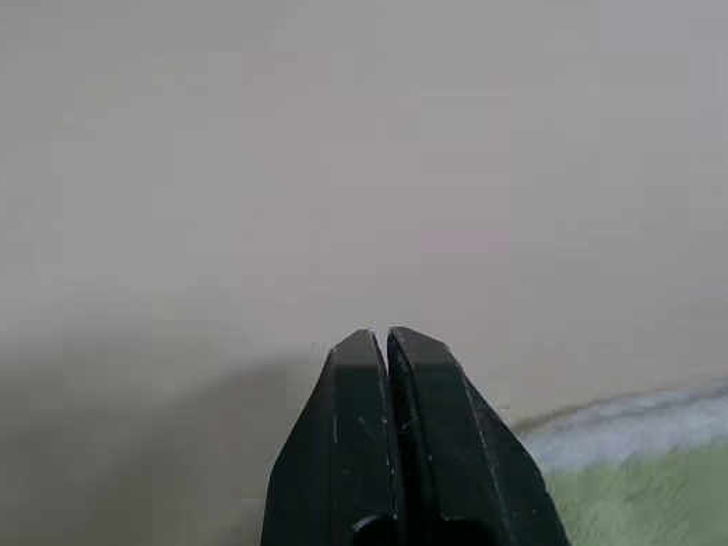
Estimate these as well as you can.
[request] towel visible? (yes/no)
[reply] Yes.
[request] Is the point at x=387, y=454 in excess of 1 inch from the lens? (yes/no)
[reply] Yes.
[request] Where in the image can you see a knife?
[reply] The camera can't see the knife from here.
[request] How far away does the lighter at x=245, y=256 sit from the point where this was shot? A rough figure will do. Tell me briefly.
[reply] I don't see any lighter in this image.
